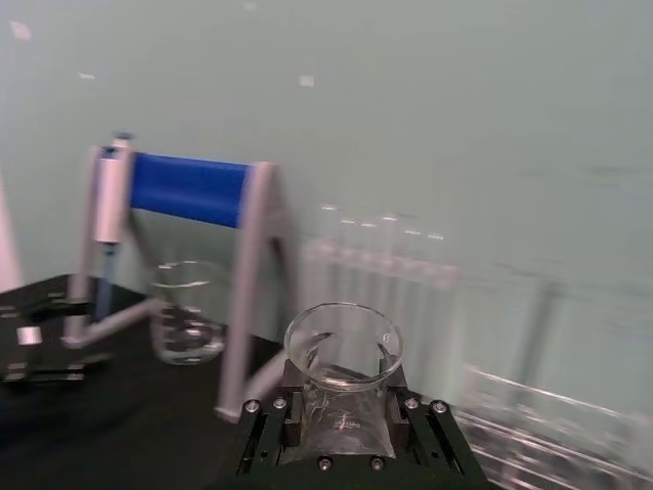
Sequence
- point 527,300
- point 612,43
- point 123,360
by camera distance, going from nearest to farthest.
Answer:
point 612,43 < point 527,300 < point 123,360

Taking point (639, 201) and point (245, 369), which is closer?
point (639, 201)

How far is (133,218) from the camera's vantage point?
1.901 ft

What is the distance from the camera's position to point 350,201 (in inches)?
18.69

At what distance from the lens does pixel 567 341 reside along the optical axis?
0.39m

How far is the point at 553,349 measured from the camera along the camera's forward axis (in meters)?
0.40

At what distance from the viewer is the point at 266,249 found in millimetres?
433

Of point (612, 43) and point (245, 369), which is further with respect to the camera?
point (245, 369)

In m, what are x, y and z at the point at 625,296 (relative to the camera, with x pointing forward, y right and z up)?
(0.360, 0.268, -0.046)

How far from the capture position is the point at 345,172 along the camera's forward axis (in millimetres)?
467

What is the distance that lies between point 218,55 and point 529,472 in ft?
1.90

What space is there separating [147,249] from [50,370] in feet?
1.03

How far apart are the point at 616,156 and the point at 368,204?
235mm

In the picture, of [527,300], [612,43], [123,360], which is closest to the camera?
[612,43]

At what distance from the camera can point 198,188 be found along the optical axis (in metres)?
0.45

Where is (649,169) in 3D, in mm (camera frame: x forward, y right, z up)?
(328, 264, 62)

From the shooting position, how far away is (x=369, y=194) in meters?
0.46

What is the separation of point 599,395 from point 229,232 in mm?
480

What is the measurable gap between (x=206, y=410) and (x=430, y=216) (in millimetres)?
328

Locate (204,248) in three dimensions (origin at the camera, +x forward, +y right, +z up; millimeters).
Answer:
(619, -188, -5)

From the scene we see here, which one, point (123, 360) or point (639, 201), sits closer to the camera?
point (639, 201)

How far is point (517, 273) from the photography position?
401 mm

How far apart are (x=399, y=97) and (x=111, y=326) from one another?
516mm
